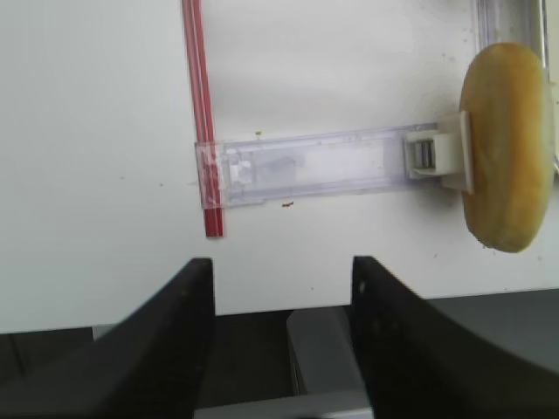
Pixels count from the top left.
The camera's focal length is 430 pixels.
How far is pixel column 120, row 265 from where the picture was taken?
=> Close to 10.1 in.
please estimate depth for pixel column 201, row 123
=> Roughly 9.8 in from the viewpoint.
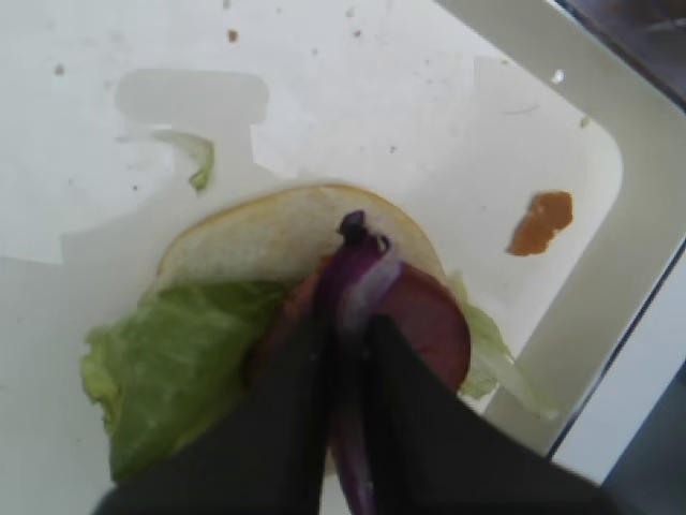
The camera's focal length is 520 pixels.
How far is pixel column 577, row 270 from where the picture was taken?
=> Close to 7.1 in.
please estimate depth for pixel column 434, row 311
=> Roughly 5.4 in from the viewpoint.
